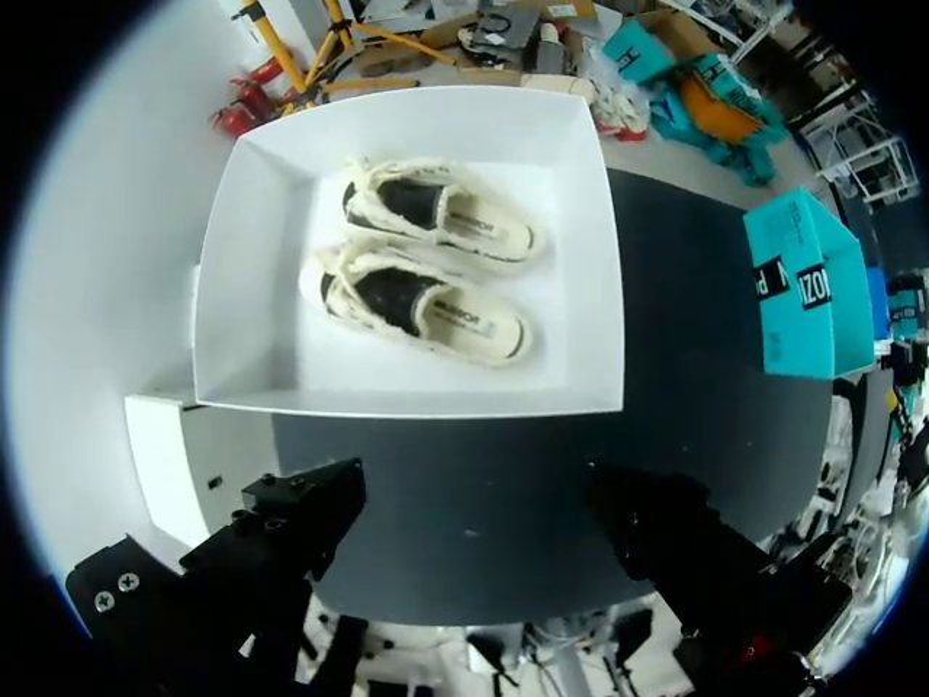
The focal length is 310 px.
Measuring x from the photo's centre, increasing to the left, is the white rectangular cardboard shoebox's horizontal error positive or negative?
positive
Suppose a camera move to centre the white rectangular cardboard shoebox is too small. Which side of centre will the white rectangular cardboard shoebox still be on, right or left?
left
